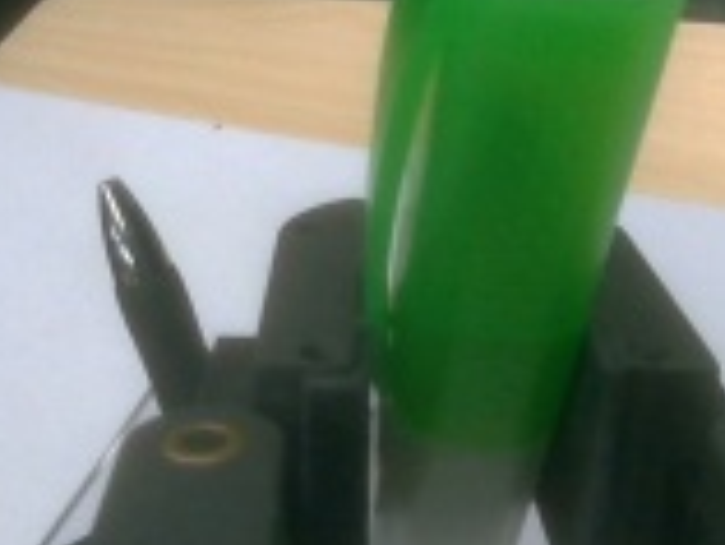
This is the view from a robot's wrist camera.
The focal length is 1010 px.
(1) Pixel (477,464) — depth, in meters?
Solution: 0.087
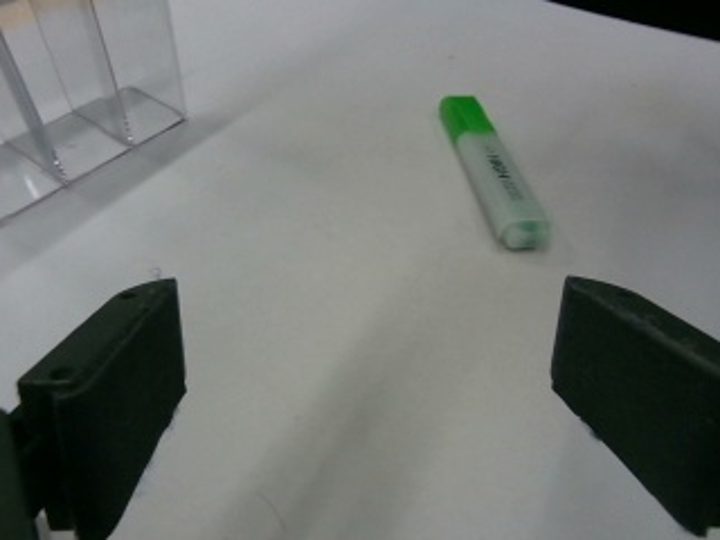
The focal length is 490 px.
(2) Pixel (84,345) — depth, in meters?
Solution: 0.067
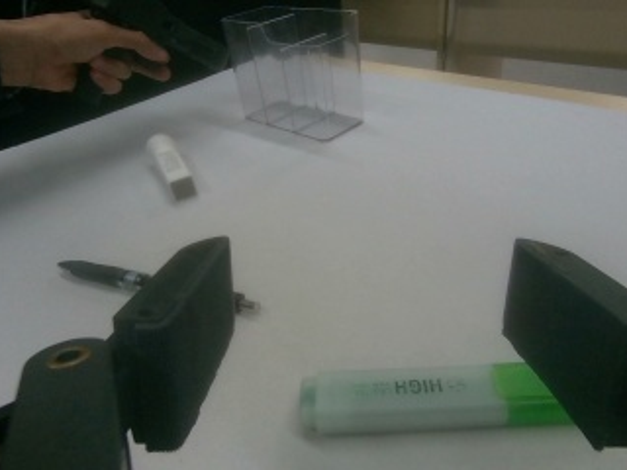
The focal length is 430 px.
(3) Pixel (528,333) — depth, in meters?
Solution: 0.089
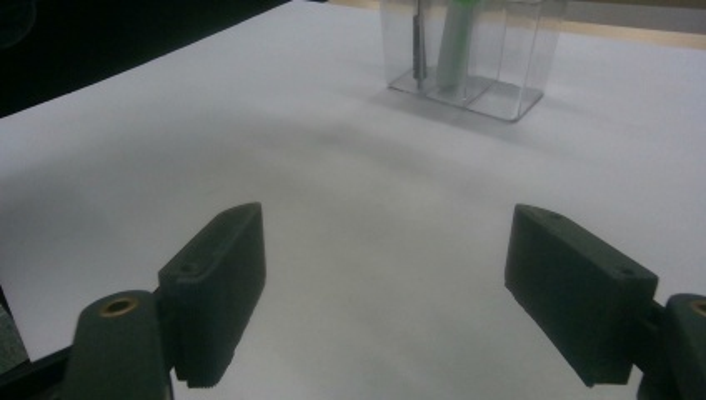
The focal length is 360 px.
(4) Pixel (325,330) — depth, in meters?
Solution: 0.173
